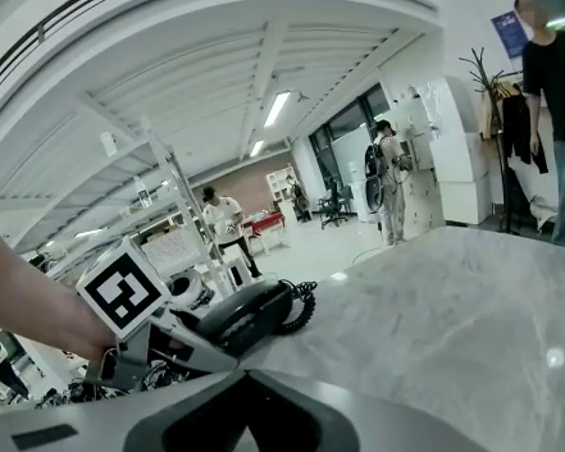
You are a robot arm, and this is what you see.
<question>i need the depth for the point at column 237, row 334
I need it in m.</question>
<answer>0.20 metres</answer>
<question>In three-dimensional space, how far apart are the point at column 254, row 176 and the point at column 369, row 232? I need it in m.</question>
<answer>3.20 metres</answer>
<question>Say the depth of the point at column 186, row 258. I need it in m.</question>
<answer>1.17 metres</answer>
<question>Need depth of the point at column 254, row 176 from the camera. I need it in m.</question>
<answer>5.14 metres</answer>
